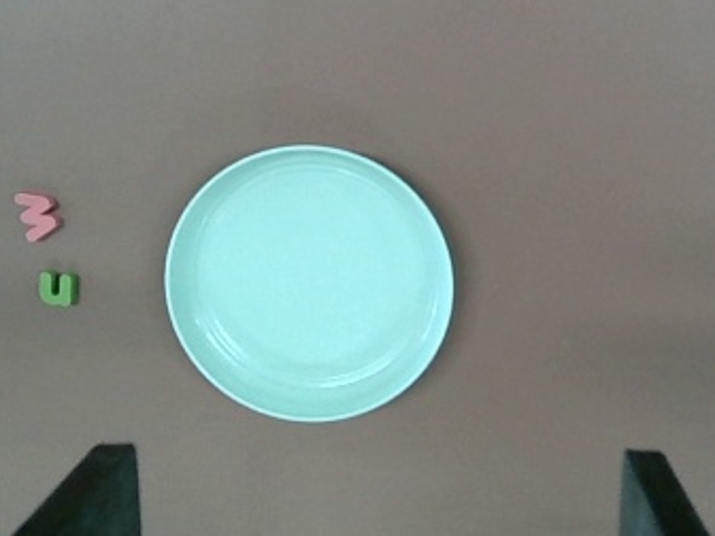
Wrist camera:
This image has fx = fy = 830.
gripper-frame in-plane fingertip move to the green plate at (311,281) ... Left 0.08 meters and down 0.07 meters.
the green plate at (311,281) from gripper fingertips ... 0.43 meters.
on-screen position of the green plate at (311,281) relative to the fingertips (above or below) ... Above.
